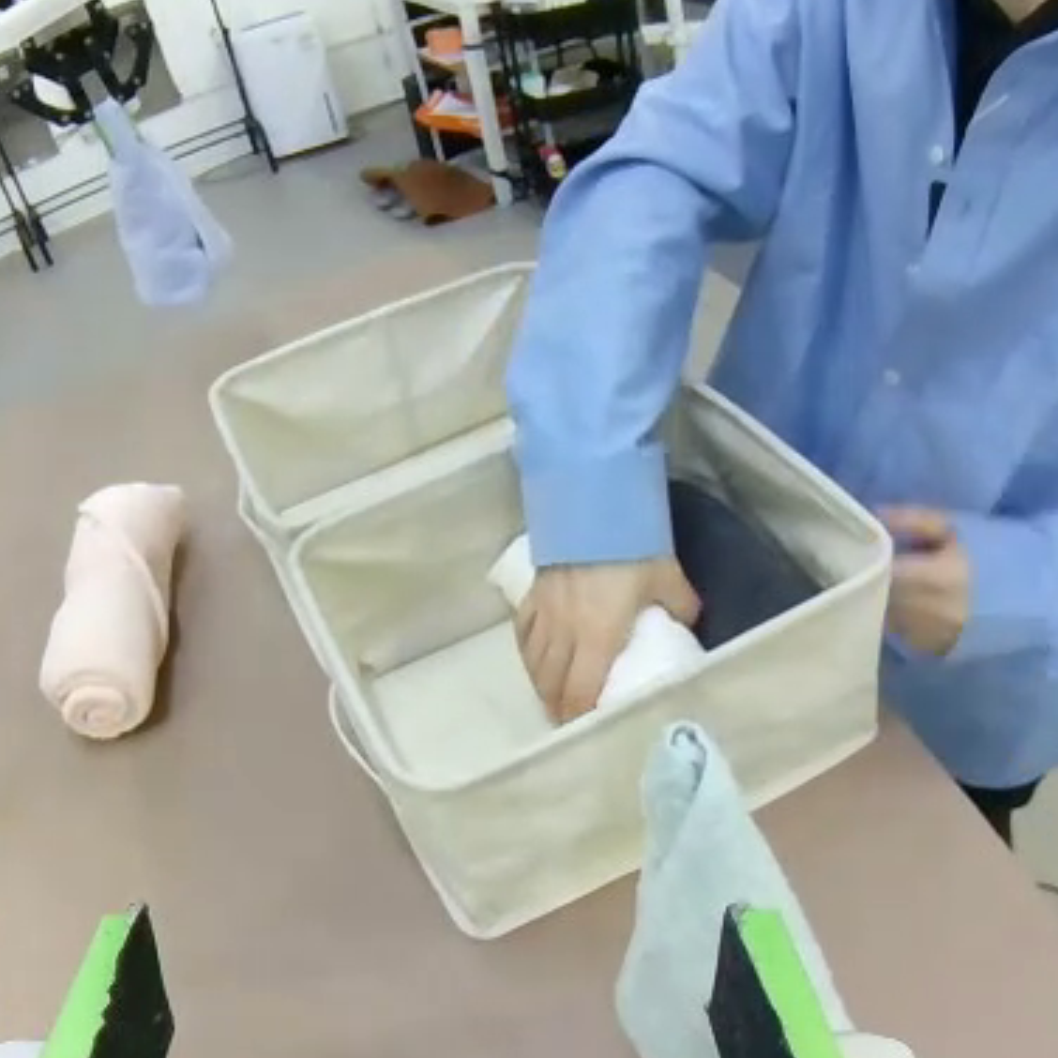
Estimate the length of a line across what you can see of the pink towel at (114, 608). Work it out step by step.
Actual size ≈ 7.6 cm
Opposite edges: (67, 597), (168, 621)
Apparent size = √((168 − 67)² + (621 − 597)²) = 104 px
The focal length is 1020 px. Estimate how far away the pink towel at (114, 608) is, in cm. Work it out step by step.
Distance from the camera = focal length × actual size ÷ apparent size = 1020 × 7.6 ÷ 104 = 74.5 cm
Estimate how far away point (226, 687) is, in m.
0.72
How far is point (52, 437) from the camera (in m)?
1.03
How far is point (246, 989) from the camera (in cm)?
56.3
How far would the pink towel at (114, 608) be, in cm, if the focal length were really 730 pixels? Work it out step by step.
Distance from the camera = focal length × actual size ÷ apparent size = 730 × 7.6 ÷ 104 = 53.3 cm
